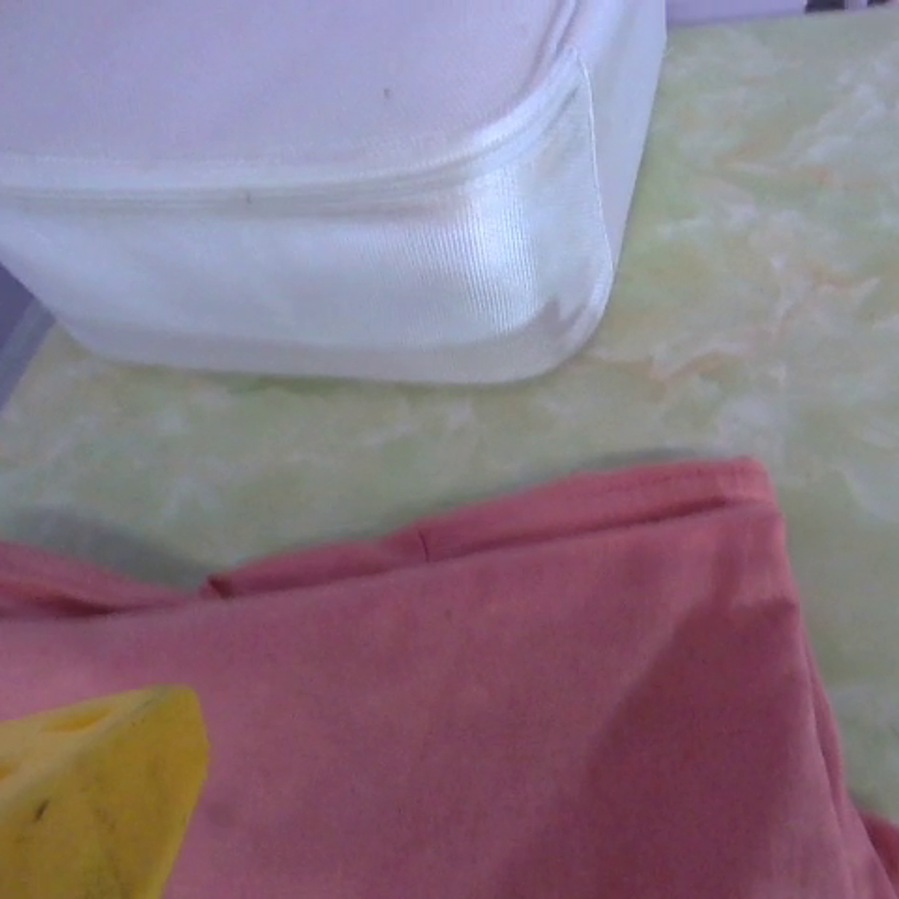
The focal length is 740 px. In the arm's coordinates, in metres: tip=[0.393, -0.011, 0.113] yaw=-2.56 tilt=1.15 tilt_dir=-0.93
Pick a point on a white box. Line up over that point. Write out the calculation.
White box: at (298, 208)
Where the gripper would land: (610, 795)
Gap right in the image ≈ -0.075 m
Gap up in the image ≈ 0.130 m
Image right, in the arm's axes = (cos(yaw), sin(yaw)) = (cos(-2.56), sin(-2.56)) = (-0.836, -0.549)
Image up, in the arm's axes = (-sin(yaw), cos(yaw)) = (0.549, -0.836)
Move = gap right × image right + gap up × image up = -0.075 × (-0.836, -0.549) + 0.130 × (0.549, -0.836) = (0.134, -0.068) m
Goal = tip + move = (0.393, -0.011) + (0.134, -0.068) = (0.527, -0.079) m
Distance to move = √(0.134² + (-0.068)²) = 0.150 m
Lined up before moving (within 0.02 m)? 0.150 ≥ 0.02, so no
